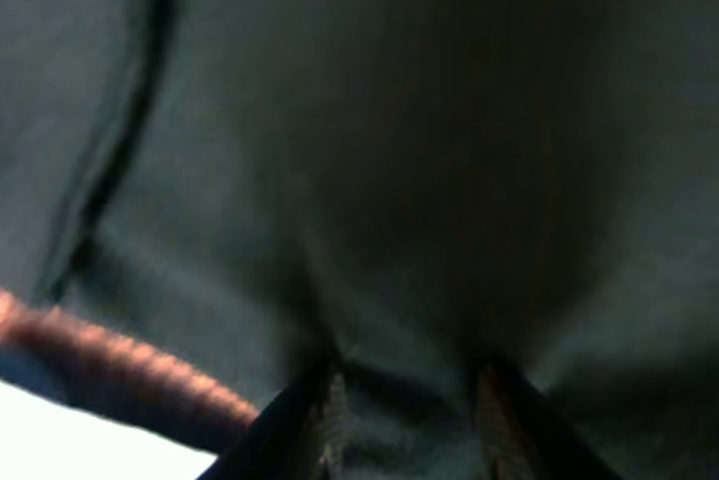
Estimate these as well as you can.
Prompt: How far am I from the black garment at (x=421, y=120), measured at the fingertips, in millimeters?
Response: About 46 millimeters.

